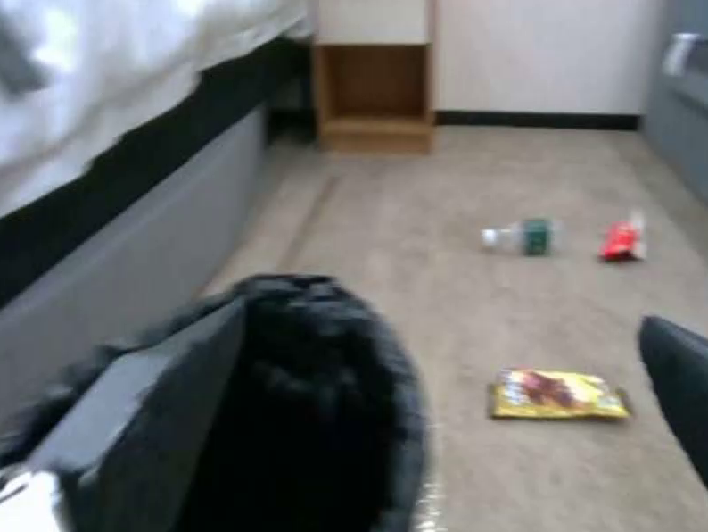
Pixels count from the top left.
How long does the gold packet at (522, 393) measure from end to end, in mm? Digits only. 213
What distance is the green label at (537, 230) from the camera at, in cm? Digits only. 99.8
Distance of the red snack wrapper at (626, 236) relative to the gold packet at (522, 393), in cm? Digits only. 49.3
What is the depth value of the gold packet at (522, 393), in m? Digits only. 0.689
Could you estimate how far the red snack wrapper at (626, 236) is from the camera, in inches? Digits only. 38.9
